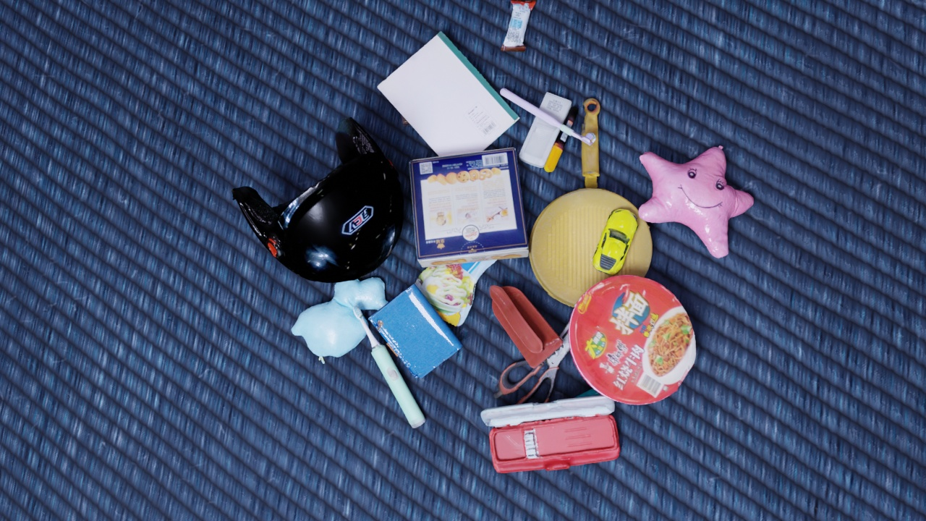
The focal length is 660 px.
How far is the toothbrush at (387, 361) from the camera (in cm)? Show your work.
Edge pixels: (355, 308), (420, 426)
Physical size across the line of sight ≈ 22.3 cm
Size in pixels = √((420 - 355)² + (426 - 308)²) = 135 px
Depth = focal length · physical size / size in pixels = 660 · 22.3 / 135 = 109.0 cm
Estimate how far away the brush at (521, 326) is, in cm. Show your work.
Edge pixels: (493, 285), (549, 357)
Physical size across the line of sight ≈ 14.3 cm
Size in pixels = √((549 - 493)² + (357 - 285)²) = 91 px
Depth = focal length · physical size / size in pixels = 660 · 14.3 / 91 = 103.7 cm
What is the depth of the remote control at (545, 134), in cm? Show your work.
Edge pixels: (560, 96), (529, 165)
Physical size across the line of sight ≈ 12.8 cm
Size in pixels = √((560 - 529)² + (165 - 96)²) = 76 px
Depth = focal length · physical size / size in pixels = 660 · 12.8 / 76 = 111.2 cm
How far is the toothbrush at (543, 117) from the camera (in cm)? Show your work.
Edge pixels: (499, 91), (592, 143)
Physical size across the line of sight ≈ 17.8 cm
Size in pixels = √((592 - 499)² + (143 - 91)²) = 107 px
Depth = focal length · physical size / size in pixels = 660 · 17.8 / 107 = 109.8 cm
